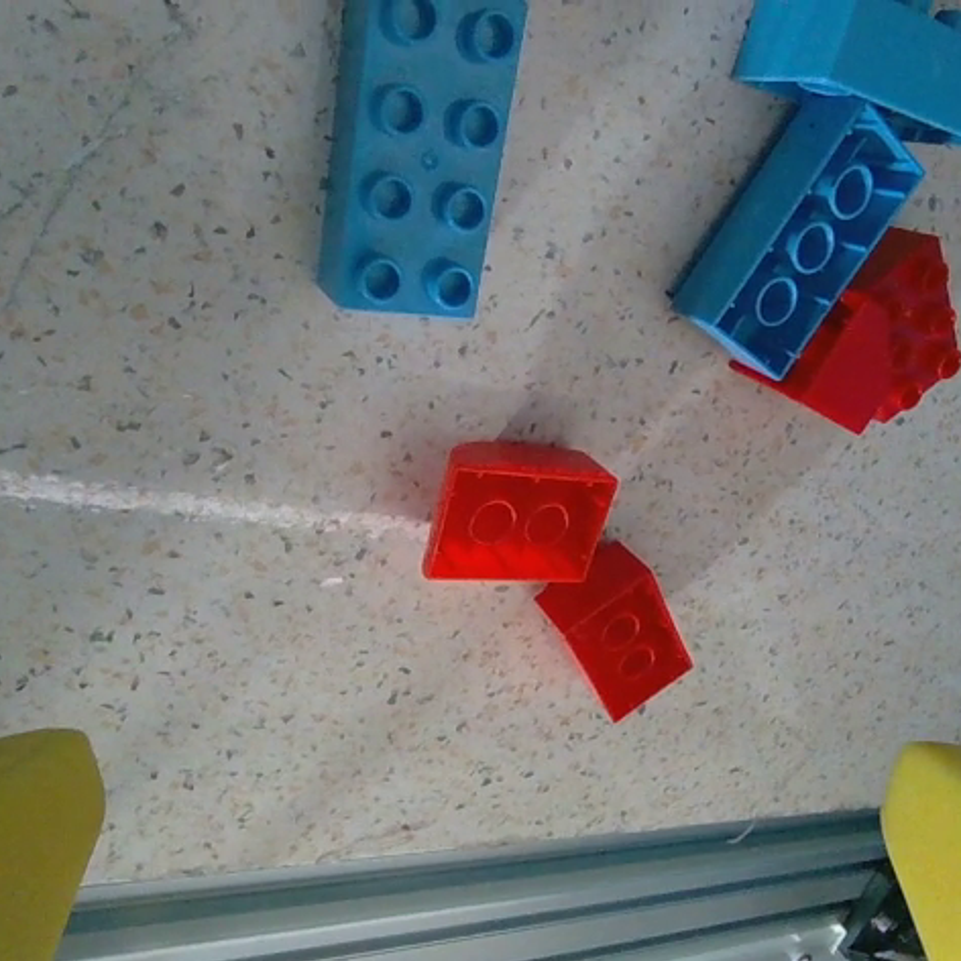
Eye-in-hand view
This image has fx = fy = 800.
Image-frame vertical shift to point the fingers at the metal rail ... down
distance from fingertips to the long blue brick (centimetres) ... 12.0
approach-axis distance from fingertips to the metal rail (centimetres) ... 12.5
